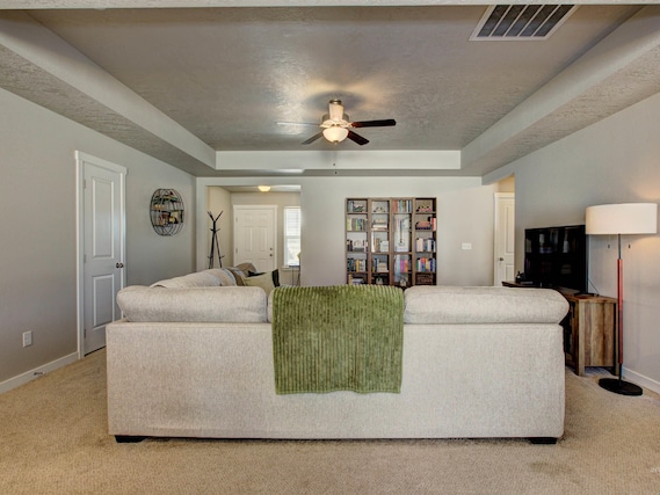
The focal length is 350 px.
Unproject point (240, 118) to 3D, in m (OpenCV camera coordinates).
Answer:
(-1.00, -1.45, 3.98)

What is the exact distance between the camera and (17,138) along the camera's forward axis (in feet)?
9.10

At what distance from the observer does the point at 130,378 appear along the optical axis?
6.06 ft

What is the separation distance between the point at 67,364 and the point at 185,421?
7.00 ft

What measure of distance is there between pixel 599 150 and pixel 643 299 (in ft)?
4.50

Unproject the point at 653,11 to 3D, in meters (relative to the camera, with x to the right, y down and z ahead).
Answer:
(1.81, -1.32, 1.94)

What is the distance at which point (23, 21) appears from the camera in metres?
2.16

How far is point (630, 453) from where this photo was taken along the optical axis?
1788 millimetres

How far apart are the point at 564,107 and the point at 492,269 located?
3.68 m

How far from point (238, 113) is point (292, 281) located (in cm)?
483

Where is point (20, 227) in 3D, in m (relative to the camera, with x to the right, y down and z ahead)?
(-2.43, -0.16, 2.80)

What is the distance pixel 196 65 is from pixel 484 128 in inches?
129

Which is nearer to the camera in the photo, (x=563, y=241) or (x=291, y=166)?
(x=563, y=241)

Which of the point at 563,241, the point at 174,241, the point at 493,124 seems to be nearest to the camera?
the point at 563,241

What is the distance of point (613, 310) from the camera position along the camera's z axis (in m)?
2.91

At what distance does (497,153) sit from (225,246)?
568cm

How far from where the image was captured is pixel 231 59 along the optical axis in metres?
2.70

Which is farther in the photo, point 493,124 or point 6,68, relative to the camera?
point 493,124

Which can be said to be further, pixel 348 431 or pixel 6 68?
pixel 6 68

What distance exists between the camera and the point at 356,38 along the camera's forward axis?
7.90 ft

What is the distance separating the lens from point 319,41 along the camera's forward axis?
7.99ft

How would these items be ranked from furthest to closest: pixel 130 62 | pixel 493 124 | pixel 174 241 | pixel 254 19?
pixel 174 241 > pixel 493 124 > pixel 130 62 > pixel 254 19

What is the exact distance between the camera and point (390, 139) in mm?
4761
